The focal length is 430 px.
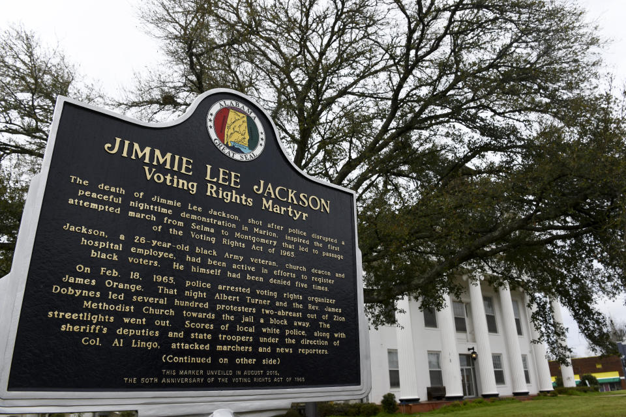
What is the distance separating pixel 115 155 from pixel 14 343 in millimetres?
1741

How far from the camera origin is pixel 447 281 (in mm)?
11219

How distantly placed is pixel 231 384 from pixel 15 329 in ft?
5.60

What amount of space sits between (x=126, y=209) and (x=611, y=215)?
803cm

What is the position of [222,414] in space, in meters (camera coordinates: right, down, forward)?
(-0.70, 1.59, 3.30)

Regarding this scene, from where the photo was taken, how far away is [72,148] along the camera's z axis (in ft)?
12.2

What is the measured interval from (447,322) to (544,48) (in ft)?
67.1

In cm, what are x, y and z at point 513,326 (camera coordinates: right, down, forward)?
(1507, 884, 3200)

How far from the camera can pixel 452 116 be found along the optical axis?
11359mm

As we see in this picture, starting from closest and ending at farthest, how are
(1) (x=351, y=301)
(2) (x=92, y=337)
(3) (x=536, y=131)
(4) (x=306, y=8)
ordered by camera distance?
(2) (x=92, y=337) → (1) (x=351, y=301) → (3) (x=536, y=131) → (4) (x=306, y=8)

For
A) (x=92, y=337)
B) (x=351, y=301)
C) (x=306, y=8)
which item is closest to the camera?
(x=92, y=337)

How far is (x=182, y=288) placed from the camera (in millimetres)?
3781

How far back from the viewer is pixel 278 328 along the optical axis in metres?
4.25

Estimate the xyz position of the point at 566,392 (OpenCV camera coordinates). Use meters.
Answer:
(19.89, 14.42, 33.34)

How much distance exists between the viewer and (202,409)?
353cm

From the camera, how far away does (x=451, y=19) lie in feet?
35.5

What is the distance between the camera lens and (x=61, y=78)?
37.4ft

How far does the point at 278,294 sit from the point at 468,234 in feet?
20.5

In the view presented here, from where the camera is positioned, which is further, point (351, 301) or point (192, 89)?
point (192, 89)

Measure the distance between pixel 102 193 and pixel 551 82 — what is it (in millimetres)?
10532

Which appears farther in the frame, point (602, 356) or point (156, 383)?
point (602, 356)

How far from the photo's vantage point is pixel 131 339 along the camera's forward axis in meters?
3.39

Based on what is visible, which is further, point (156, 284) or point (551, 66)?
point (551, 66)
